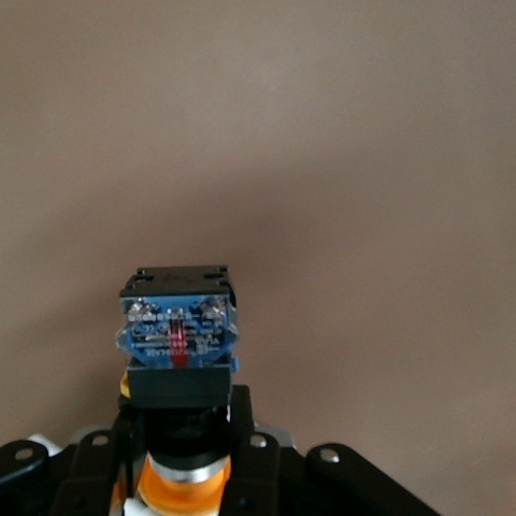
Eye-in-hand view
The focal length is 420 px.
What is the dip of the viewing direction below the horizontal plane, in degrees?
~74°
